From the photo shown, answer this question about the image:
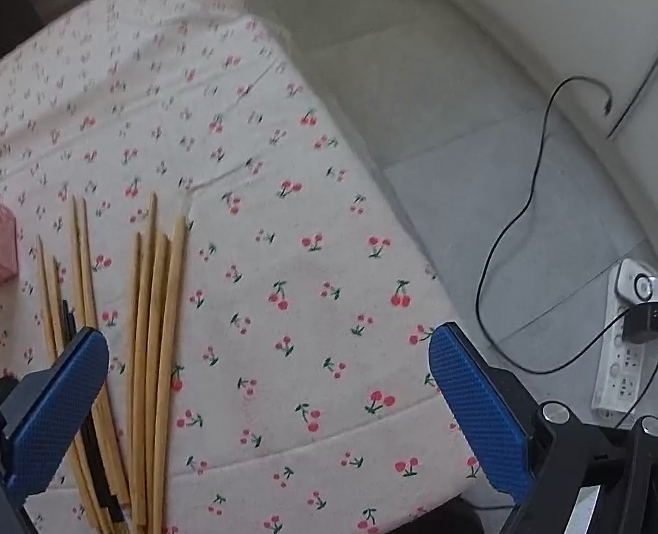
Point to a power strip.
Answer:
[624, 350]

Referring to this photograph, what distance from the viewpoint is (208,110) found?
1.001 ft

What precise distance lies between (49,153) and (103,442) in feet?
0.889

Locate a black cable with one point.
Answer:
(503,232)

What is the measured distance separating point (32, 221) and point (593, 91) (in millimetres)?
723

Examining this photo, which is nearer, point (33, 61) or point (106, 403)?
point (106, 403)

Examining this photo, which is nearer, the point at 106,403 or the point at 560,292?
the point at 106,403

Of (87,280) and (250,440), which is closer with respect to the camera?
(250,440)

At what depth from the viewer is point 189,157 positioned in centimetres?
28.9

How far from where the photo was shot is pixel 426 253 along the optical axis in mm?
528

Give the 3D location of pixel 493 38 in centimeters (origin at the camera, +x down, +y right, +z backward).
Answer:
(-43.5, 34.5, -65.4)

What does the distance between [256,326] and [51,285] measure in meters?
0.170

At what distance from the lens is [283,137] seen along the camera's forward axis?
11.45 inches

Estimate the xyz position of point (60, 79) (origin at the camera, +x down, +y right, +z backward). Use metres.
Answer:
(-0.201, -0.289, -0.330)

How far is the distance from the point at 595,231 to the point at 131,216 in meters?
0.618

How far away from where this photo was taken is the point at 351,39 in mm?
677

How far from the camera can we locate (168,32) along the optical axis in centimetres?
34.0

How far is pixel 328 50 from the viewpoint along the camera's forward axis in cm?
66.7

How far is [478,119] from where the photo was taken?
23.55 inches
